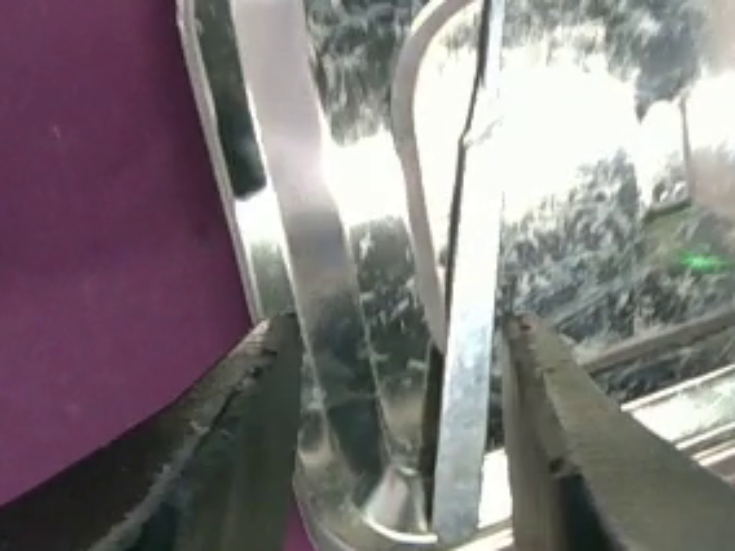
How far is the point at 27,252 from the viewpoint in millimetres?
185

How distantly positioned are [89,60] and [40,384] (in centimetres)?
6.1

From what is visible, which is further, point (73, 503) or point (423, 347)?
point (423, 347)

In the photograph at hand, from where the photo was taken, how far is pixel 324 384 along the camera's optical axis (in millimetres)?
211

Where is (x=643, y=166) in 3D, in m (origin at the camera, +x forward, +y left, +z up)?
(0.213, -0.060, 0.023)

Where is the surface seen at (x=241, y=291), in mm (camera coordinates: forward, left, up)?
(199, 24, -3)

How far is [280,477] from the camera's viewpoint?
0.130 metres

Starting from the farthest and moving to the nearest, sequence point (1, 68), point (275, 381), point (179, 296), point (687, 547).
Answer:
point (179, 296)
point (1, 68)
point (275, 381)
point (687, 547)

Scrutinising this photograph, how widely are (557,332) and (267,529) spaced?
0.118 m

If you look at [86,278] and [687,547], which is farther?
[86,278]

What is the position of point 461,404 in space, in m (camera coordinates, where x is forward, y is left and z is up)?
(0.222, -0.021, -0.028)

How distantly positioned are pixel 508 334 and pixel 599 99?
8.8 cm

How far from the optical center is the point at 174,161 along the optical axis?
18.5cm

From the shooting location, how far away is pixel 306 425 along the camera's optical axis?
0.213m

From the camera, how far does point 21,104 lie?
174mm

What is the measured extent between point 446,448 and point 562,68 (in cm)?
8.6

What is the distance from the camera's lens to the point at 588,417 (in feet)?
0.331

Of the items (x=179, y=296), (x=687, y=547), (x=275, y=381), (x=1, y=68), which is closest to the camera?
(x=687, y=547)

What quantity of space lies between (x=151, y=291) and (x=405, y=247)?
0.163ft

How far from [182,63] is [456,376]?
0.291 feet

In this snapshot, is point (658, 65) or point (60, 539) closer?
point (60, 539)

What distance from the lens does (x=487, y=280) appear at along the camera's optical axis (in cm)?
21.3

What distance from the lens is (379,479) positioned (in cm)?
22.4
